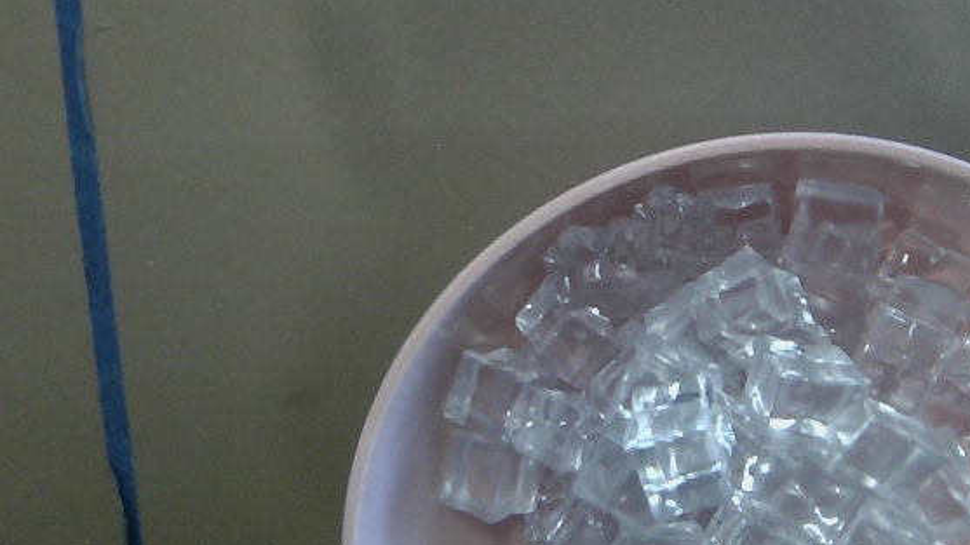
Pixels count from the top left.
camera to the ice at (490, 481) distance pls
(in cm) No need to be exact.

23 centimeters

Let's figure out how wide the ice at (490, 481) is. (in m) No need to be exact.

0.03 meters

